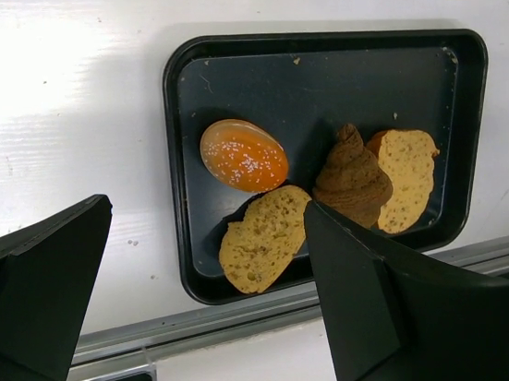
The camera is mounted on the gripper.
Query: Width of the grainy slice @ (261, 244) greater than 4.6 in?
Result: nope
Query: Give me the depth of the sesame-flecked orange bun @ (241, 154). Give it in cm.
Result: Roughly 28.7 cm.
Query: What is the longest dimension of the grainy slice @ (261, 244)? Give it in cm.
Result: 10.8 cm, roughly.
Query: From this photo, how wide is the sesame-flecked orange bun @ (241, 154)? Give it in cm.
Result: I'd say 5.4 cm.
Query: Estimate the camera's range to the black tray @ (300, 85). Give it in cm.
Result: The black tray @ (300, 85) sits about 33.7 cm away.
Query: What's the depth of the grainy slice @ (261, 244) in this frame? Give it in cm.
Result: Somewhere near 33.2 cm.
